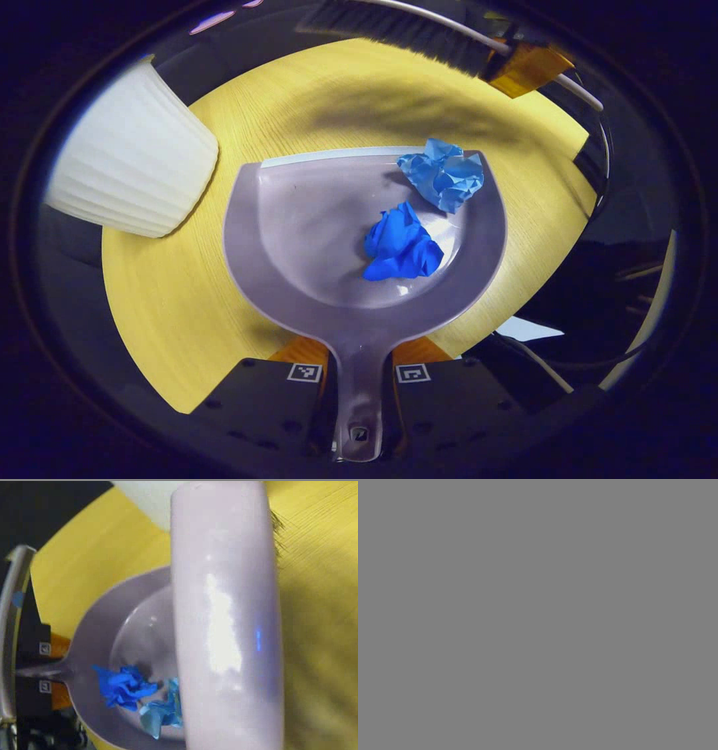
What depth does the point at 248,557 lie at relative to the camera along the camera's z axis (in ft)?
0.25

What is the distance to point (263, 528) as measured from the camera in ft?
0.25

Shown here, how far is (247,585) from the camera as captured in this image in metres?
0.07

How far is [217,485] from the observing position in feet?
0.26

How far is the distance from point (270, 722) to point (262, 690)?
0.042ft

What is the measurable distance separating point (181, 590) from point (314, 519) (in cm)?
29.5

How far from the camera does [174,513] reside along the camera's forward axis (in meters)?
0.09

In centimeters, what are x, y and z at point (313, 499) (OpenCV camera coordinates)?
(17.1, -19.5, 29.2)

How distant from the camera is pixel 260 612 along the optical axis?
0.07m

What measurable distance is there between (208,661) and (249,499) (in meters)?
0.06

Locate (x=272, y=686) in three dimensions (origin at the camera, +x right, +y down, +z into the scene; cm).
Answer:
(2.9, 2.4, 7.2)

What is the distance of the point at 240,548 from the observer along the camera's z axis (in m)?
0.07

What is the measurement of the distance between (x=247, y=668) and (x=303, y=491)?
0.36 metres

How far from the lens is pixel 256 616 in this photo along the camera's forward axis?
0.240ft

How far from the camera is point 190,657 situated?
0.08m

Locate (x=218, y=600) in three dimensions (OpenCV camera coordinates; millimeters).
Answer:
(11, -5, 75)

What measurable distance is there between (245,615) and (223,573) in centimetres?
1.6

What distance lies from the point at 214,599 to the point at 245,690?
1.25 inches
